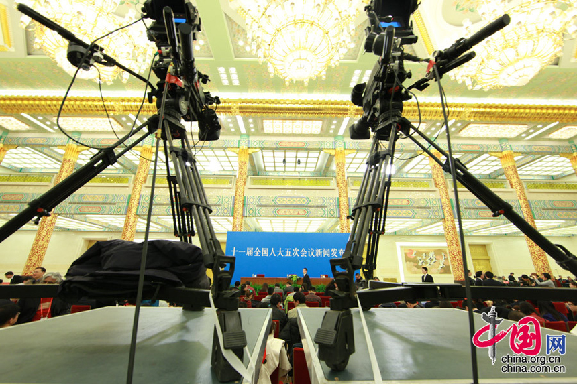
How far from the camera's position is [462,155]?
457 inches

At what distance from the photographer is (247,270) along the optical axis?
9.23m

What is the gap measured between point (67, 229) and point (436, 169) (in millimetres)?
19731

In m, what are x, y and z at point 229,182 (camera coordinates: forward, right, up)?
(12.41, -2.93, 0.46)

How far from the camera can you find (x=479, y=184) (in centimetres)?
115

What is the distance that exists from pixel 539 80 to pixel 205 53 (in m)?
10.1

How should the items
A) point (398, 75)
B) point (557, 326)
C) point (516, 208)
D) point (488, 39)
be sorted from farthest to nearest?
1. point (516, 208)
2. point (488, 39)
3. point (557, 326)
4. point (398, 75)

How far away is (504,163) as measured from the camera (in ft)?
33.3

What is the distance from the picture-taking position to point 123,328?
998mm

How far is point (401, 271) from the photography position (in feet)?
47.2

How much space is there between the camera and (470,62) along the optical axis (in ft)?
18.2

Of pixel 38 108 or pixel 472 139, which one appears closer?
pixel 38 108

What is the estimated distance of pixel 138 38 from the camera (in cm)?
514

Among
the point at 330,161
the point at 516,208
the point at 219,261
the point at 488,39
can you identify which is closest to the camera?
the point at 219,261

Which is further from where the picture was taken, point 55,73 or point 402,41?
point 55,73

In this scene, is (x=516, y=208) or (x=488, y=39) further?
(x=516, y=208)

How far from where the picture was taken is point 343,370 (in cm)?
59

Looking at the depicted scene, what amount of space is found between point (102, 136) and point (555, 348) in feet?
44.0

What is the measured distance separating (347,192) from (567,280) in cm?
702

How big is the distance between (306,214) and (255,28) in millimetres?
6586

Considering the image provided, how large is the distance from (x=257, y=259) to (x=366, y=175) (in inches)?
345

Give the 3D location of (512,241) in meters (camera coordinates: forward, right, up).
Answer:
(15.02, 13.37, -2.97)

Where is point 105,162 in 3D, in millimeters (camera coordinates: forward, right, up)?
(1122, -816, 132)
